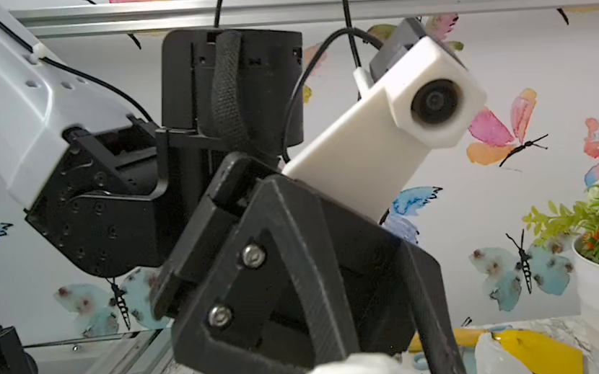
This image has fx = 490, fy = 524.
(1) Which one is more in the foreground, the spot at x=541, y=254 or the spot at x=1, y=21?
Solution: the spot at x=1, y=21
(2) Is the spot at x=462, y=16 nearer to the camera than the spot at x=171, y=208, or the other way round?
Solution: the spot at x=171, y=208
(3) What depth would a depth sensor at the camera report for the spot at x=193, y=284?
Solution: 0.174 m
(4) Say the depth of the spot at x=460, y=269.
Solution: 0.649 m
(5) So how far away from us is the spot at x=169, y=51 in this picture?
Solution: 0.246 m
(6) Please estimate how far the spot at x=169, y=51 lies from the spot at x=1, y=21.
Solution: 0.099 m
